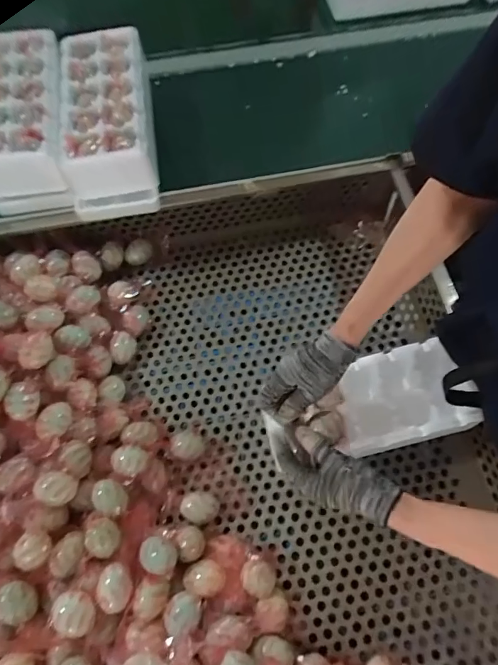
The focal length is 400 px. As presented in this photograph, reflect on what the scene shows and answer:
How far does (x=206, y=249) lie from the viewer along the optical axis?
0.812m

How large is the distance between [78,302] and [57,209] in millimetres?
157

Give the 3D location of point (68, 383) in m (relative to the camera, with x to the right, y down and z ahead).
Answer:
(-0.281, 0.079, 0.616)

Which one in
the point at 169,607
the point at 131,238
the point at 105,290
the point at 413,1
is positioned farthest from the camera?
the point at 413,1

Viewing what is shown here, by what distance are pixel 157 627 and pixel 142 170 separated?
0.642 meters

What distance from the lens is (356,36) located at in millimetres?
867

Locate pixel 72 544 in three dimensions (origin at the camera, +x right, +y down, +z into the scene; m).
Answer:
(-0.240, 0.288, 0.538)

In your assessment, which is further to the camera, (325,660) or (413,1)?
(413,1)

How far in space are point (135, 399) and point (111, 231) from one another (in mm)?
315

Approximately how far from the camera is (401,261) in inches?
16.92

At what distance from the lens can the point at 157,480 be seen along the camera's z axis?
61.5 centimetres

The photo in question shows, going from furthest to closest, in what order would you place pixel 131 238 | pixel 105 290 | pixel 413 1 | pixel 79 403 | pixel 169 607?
1. pixel 413 1
2. pixel 131 238
3. pixel 105 290
4. pixel 79 403
5. pixel 169 607

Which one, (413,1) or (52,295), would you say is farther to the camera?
(413,1)

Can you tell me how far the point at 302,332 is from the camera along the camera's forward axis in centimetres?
75.1

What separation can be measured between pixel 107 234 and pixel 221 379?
0.349 metres

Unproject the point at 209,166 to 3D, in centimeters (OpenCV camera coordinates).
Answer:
(-11.5, -48.5, 116.0)

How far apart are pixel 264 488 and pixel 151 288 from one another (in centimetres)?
42.6

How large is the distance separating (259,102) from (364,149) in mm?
278

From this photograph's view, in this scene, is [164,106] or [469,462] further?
[164,106]

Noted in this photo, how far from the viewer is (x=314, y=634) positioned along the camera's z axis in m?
0.577

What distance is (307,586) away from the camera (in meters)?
0.596

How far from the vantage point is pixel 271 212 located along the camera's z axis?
0.802 meters

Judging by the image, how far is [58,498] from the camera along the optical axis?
545mm
